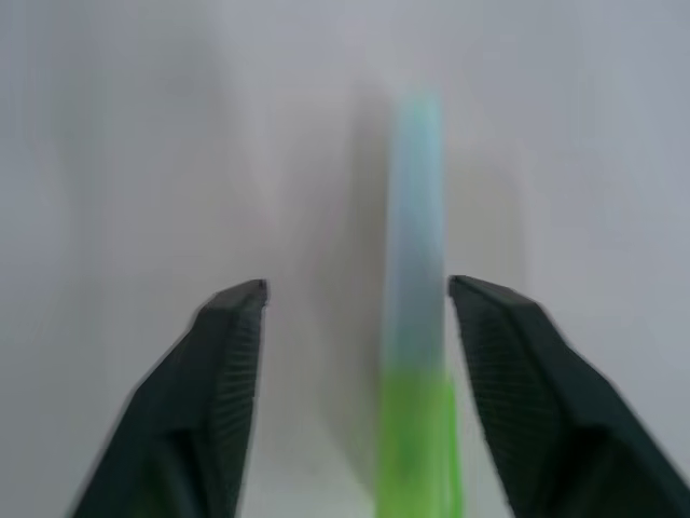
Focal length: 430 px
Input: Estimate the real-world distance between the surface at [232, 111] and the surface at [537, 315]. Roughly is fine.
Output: approx. 4 inches
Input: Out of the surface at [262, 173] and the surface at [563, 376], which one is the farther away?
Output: the surface at [262, 173]
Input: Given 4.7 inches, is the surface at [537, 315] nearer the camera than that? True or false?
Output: true
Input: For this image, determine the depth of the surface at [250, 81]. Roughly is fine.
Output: approx. 5 inches
